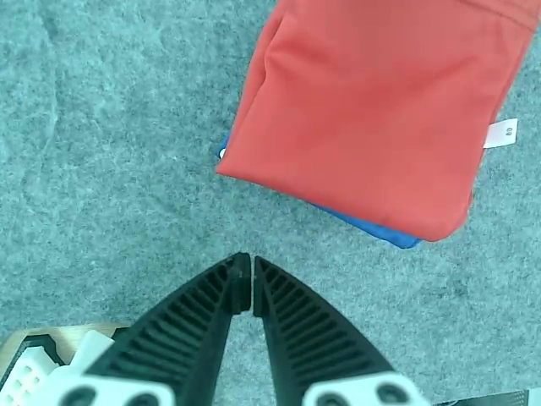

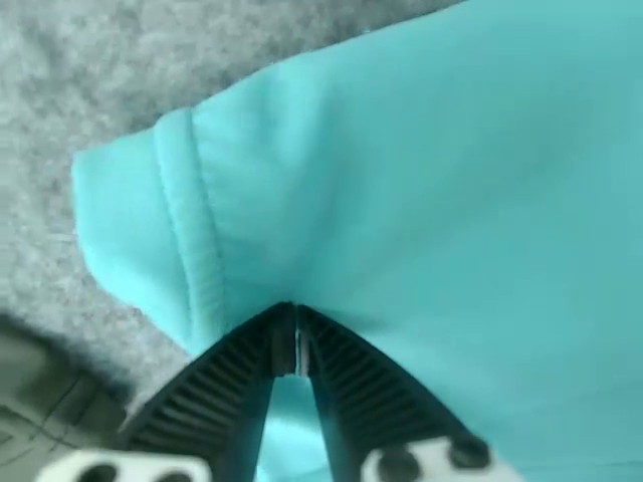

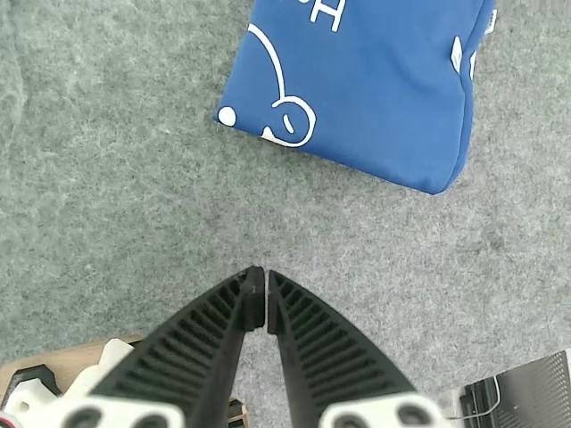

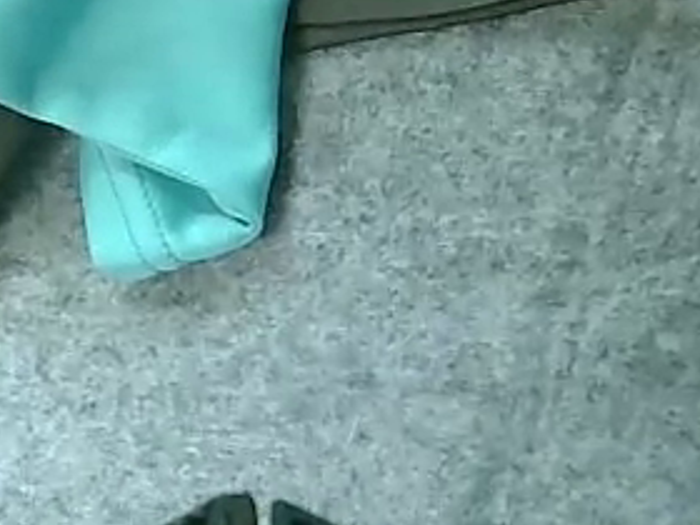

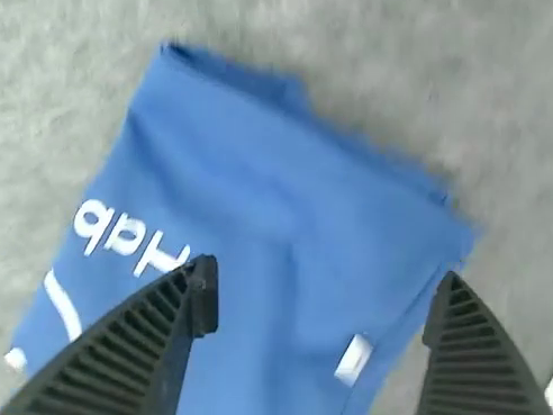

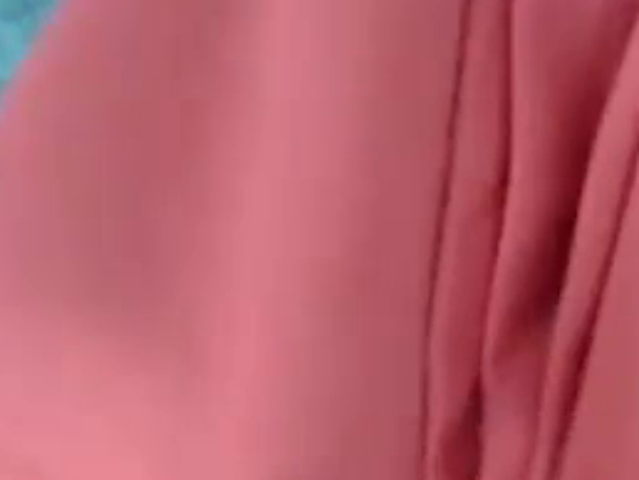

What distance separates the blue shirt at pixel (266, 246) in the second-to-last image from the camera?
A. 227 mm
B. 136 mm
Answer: A
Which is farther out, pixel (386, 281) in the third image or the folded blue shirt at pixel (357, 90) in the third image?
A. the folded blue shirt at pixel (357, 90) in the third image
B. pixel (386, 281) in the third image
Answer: B
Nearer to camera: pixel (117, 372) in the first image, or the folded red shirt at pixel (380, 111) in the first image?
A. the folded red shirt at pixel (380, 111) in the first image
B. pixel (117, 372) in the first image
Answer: B
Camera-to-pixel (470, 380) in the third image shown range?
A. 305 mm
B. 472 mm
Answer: A
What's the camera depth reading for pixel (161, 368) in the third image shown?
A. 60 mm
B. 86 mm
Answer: B
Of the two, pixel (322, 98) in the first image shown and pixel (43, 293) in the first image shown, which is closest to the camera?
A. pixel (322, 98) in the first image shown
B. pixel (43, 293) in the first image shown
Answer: A
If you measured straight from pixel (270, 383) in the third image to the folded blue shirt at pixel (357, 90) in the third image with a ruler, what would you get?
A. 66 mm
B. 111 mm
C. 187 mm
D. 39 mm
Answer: C
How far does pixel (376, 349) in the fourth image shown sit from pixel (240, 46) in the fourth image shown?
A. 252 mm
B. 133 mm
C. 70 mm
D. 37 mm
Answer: C
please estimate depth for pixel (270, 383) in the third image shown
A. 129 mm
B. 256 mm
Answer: B
